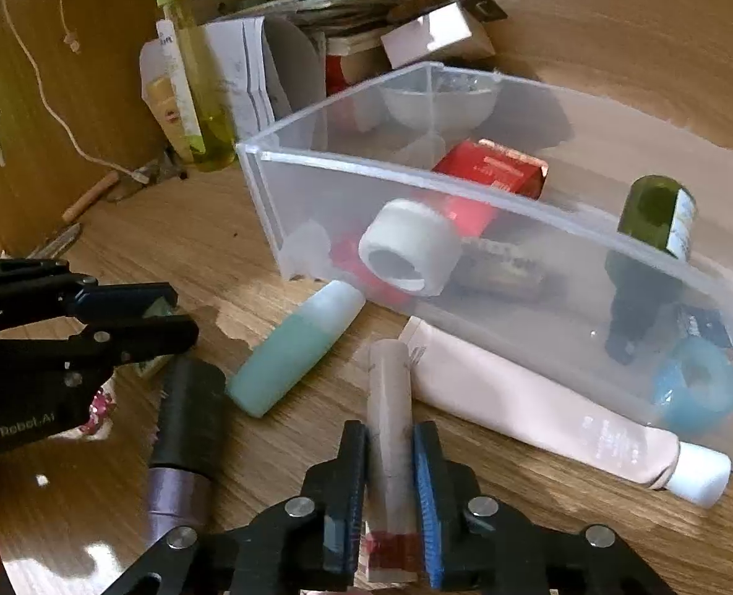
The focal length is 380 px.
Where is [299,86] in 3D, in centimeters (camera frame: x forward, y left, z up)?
(26.7, 5.3, 16.7)

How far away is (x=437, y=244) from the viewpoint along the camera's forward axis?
125 mm

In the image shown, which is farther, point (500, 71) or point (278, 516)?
point (500, 71)

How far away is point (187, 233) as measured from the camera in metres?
0.254

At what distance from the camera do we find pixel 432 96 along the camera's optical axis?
24.0 cm

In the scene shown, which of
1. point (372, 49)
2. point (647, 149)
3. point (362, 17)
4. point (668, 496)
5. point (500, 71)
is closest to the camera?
point (668, 496)

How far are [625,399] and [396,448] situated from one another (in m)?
0.087

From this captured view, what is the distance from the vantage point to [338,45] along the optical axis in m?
0.256

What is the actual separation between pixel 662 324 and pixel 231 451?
0.506 ft

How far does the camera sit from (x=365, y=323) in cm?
17.1

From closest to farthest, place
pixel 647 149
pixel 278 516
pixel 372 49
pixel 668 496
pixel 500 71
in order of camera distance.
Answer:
1. pixel 278 516
2. pixel 668 496
3. pixel 647 149
4. pixel 372 49
5. pixel 500 71

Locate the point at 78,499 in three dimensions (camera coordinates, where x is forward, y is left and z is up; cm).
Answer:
(11.9, 13.4, -8.6)

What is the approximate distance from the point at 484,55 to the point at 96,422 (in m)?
0.379

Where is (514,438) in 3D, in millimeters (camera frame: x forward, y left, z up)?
(123, -53, -50)

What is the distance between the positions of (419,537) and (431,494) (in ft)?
0.086

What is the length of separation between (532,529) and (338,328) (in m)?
0.113

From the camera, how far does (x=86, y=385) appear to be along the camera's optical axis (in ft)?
0.336

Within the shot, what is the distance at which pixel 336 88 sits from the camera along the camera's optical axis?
0.945 feet

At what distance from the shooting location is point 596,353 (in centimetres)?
11.1

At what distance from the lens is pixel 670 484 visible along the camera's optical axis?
0.087 metres

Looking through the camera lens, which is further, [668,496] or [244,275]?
[244,275]

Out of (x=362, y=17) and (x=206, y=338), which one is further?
(x=362, y=17)

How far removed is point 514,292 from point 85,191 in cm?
44.8
